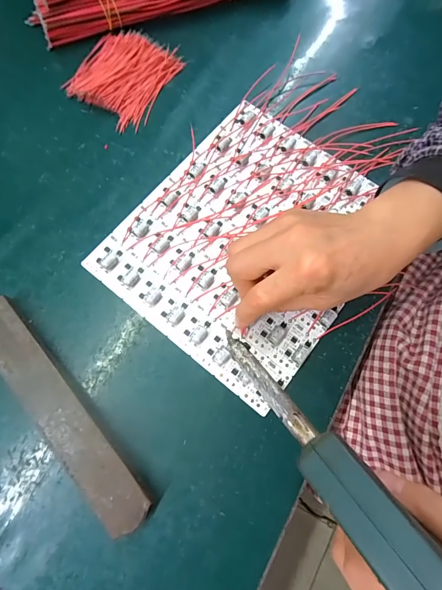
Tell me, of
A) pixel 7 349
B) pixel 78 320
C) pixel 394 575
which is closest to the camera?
pixel 394 575

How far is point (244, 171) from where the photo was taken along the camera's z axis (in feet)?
1.062

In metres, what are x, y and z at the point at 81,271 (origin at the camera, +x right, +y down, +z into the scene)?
(-0.124, -0.021, 0.294)

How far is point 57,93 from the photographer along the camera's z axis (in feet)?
1.141

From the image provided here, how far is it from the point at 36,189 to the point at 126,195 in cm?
8.8

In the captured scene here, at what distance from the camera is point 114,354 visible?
27.5 cm

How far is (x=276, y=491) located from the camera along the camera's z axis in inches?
10.00

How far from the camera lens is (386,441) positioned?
32.1 cm

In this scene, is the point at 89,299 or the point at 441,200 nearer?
the point at 441,200

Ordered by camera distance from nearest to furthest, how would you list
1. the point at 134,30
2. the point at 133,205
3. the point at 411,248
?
the point at 411,248 → the point at 133,205 → the point at 134,30

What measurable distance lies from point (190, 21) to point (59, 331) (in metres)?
0.374

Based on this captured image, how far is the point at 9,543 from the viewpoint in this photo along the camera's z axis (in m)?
0.237

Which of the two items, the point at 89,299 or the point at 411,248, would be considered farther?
the point at 89,299

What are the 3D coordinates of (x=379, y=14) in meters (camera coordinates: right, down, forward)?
(0.185, -0.328, 0.384)

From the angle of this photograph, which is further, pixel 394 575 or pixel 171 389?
pixel 171 389

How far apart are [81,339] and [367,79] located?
0.396 metres

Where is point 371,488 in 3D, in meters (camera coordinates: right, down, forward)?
(0.069, 0.089, 0.156)

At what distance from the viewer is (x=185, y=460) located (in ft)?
0.843

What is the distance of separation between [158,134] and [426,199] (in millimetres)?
251

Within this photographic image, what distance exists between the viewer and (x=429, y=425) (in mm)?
304

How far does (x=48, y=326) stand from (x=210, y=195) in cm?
18.6

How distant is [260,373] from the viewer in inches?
8.53

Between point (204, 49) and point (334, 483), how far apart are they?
426 mm
